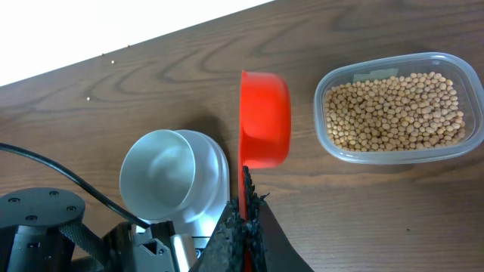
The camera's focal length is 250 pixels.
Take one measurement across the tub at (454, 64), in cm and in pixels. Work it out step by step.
Real size ≈ 12.2 cm
Edge pixels: (392, 56), (406, 163)
Size in pixels = √((406 − 392)² + (163 − 56)²) = 108 px
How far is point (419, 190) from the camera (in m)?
0.29
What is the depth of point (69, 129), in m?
0.54
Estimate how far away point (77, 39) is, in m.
0.53
